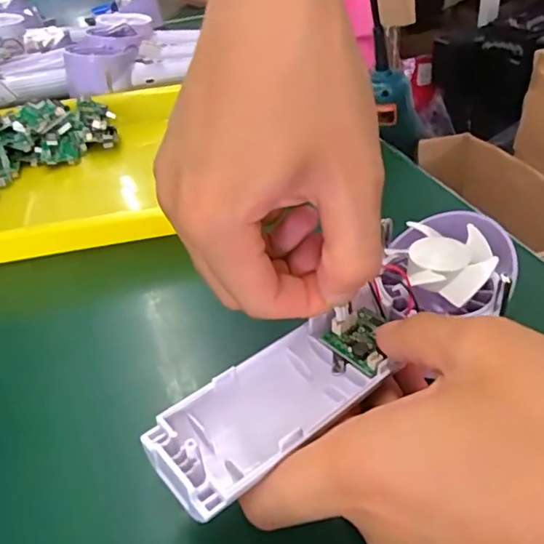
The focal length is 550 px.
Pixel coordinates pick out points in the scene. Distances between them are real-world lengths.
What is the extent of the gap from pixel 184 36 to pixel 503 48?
95.1cm

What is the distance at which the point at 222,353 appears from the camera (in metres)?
0.263

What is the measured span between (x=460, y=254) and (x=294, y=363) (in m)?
0.088

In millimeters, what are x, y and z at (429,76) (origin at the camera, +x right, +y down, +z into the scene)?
(471, -584, 1650)

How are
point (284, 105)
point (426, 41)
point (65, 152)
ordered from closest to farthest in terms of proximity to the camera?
point (284, 105)
point (65, 152)
point (426, 41)

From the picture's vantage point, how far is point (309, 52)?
176 millimetres

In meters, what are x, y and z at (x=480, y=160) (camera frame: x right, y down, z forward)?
(0.405, -0.217, 1.073)

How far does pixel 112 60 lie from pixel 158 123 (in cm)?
7.5

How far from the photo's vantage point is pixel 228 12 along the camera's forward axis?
178mm

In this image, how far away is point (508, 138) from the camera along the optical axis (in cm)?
134.2

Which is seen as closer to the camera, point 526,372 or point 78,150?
point 526,372

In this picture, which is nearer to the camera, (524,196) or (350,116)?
(350,116)

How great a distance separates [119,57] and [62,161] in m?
0.135

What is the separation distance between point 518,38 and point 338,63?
1301mm

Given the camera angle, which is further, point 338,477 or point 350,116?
point 350,116

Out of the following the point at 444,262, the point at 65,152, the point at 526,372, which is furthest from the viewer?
the point at 65,152

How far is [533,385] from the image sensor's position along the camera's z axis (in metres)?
0.146

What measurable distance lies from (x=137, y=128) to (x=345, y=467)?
430mm

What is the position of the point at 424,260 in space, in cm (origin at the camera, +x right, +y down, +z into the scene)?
(6.7, -0.5, 24.3)

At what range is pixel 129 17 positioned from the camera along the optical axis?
0.635 meters

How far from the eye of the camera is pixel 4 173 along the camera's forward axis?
1.445 ft

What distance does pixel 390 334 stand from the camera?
8.28 inches

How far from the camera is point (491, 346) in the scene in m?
0.160
